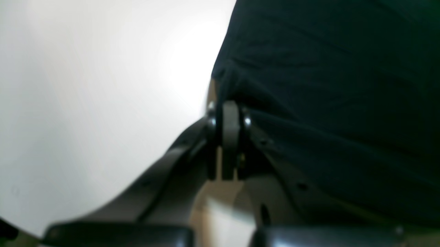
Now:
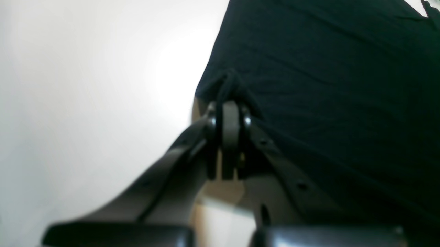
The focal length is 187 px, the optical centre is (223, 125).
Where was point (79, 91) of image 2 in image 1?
[99, 64]
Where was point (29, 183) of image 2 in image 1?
[59, 152]
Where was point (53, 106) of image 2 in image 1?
[75, 79]
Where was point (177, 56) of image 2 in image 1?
[194, 27]
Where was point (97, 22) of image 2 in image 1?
out of view
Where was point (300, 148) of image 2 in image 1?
[320, 119]
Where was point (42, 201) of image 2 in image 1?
[72, 169]
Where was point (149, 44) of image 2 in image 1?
[164, 16]
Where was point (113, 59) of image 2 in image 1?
[130, 32]
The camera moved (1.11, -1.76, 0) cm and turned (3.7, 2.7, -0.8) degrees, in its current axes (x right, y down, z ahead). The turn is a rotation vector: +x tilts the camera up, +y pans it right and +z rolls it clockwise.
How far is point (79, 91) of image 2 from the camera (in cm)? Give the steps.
Match in image 1: (99, 64)
Lens distortion: small
With the camera's turn undone = (99, 64) rotated by (-3.7, -2.7, 0.8) degrees = (89, 74)
Disparity in y = 74 - 91 = -17 px
Pixels from centre = 74 - 125 = -51 px
Depth = (focal length × move down - pixels from centre × move ahead) / disparity = (187 × (-1.76) - (-51) × 0) / (-17) = (-329.12 - 0) / (-17) = -329.12 / (-17) = 19.4 cm
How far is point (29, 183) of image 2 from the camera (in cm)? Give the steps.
Match in image 1: (59, 152)
Lens distortion: too large to triangulate
Estimated depth ≈ 16.1 cm
